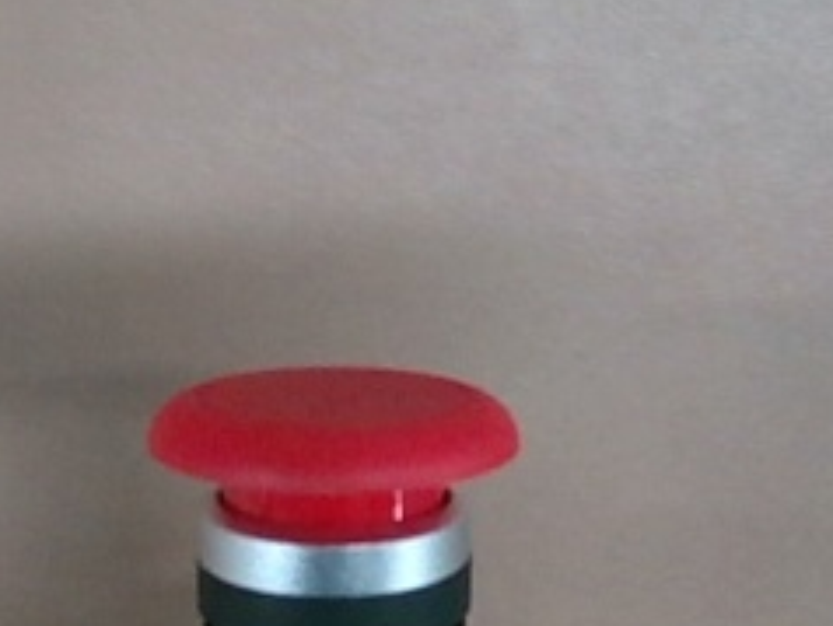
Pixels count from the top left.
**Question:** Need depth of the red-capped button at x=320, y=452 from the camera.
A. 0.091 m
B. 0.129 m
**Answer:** B

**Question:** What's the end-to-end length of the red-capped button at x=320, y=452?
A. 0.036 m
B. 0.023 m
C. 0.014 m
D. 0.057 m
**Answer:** A

